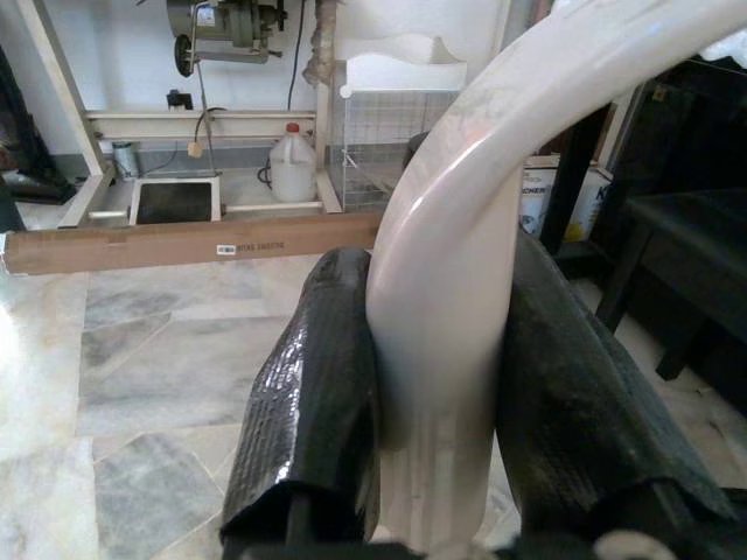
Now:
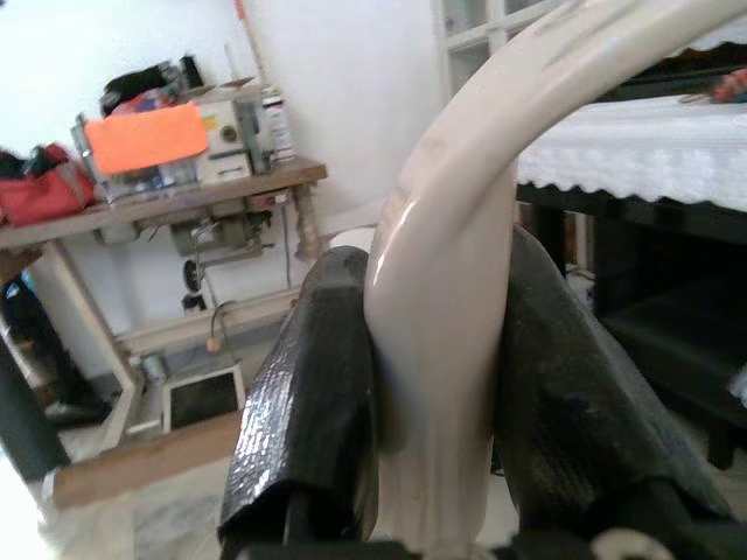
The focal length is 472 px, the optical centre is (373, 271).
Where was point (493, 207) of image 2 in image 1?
on the gripper
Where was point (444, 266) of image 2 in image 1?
moved
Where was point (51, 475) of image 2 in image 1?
[3, 237]
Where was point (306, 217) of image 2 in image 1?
[326, 27]
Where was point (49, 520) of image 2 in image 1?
[1, 279]
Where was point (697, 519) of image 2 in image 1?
on the gripper
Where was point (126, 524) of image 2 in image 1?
[79, 300]
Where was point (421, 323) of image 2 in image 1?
moved
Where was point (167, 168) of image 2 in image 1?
out of view
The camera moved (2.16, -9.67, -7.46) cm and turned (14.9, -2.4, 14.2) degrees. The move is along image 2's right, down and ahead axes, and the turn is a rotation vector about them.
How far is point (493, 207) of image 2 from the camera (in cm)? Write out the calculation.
Same point in image 1: it moves with the camera, so can't triangulate
Depth ≈ 5.9 cm
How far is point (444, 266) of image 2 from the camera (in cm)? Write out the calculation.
Same point in image 1: it moved, so can't triangulate
Depth ≈ 5.9 cm
